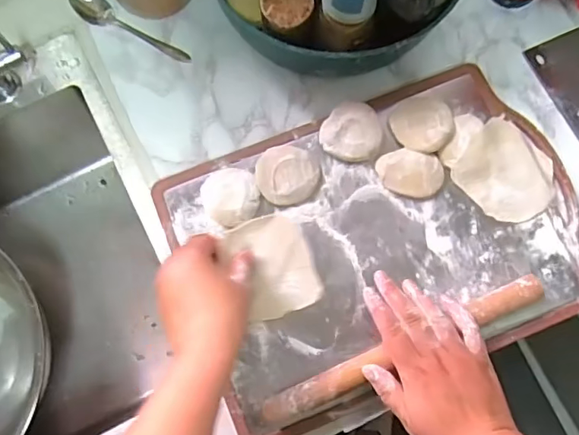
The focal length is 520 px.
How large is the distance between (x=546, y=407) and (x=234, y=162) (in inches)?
43.42

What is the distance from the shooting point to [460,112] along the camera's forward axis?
22.14 inches

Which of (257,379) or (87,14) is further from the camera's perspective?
(87,14)

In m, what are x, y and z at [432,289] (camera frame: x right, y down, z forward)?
(0.143, 0.072, 0.522)

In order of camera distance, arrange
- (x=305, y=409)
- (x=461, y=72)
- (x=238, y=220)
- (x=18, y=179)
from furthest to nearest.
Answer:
(x=18, y=179), (x=461, y=72), (x=238, y=220), (x=305, y=409)

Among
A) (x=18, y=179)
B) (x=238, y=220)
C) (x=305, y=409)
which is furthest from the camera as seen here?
(x=18, y=179)

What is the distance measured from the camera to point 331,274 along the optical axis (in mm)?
524

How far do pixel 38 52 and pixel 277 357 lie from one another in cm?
43.1

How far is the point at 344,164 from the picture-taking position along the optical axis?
552 millimetres

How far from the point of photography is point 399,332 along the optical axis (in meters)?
0.474

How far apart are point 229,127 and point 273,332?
228 millimetres

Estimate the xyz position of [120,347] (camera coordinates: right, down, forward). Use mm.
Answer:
(-246, 190, 760)

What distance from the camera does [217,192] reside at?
536 mm

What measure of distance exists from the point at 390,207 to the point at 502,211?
11.5cm

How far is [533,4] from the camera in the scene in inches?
24.11

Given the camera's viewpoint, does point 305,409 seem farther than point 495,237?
No

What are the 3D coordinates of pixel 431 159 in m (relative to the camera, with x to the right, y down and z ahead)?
(0.148, -0.060, 0.540)

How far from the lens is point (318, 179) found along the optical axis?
1.769 ft

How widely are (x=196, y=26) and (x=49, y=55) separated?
17.0cm

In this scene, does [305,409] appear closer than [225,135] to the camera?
Yes

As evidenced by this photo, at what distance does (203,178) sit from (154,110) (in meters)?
0.102

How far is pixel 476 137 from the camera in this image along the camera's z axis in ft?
1.787

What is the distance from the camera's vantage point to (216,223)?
53.2 cm
